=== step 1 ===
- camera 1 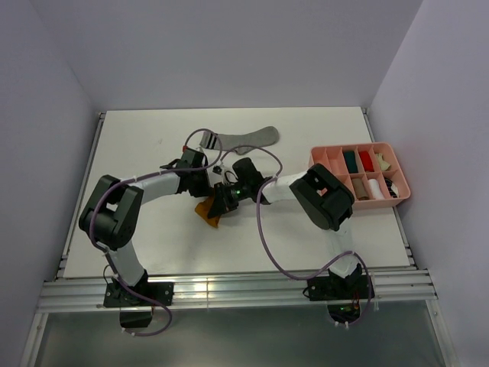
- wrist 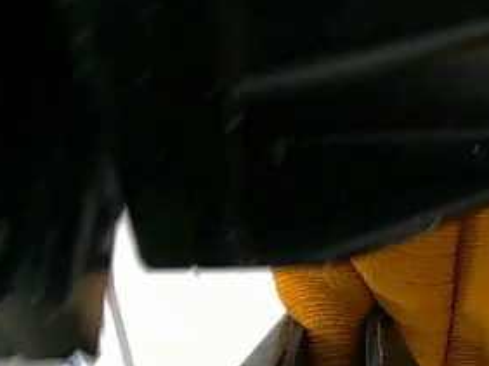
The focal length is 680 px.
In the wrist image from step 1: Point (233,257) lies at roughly 6.8 cm from the camera.
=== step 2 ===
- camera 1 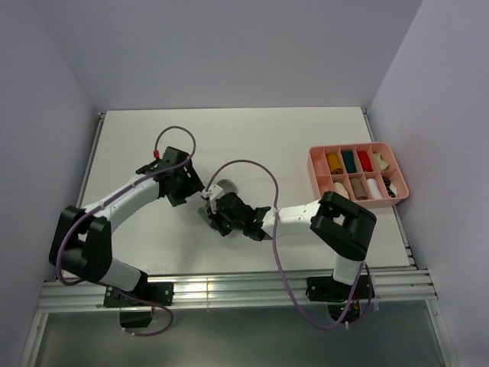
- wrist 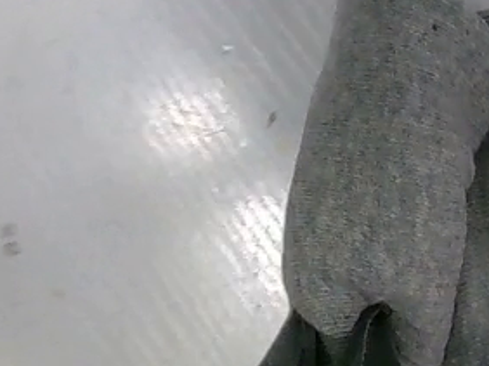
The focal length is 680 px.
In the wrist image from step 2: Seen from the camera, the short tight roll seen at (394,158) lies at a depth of 12.7 cm.
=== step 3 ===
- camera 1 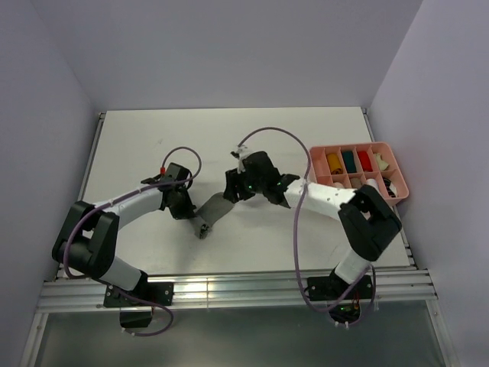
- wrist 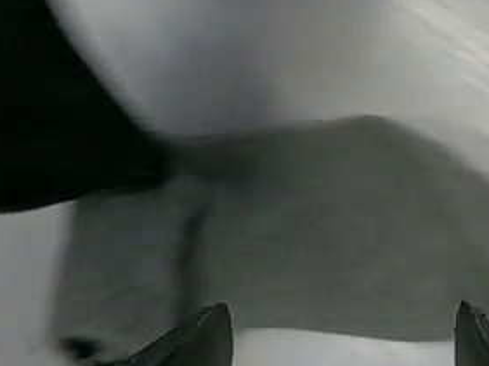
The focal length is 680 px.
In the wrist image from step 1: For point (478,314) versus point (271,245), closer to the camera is point (271,245).
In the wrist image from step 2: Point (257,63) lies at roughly 17.9 cm from the camera.
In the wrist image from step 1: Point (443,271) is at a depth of 13.0 cm.
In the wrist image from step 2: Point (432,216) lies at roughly 12.7 cm from the camera.
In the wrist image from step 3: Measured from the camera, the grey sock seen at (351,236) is 23.9 cm away.
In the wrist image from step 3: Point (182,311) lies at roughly 27.0 cm from the camera.
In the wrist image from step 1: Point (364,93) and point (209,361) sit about 19.9 cm from each other.
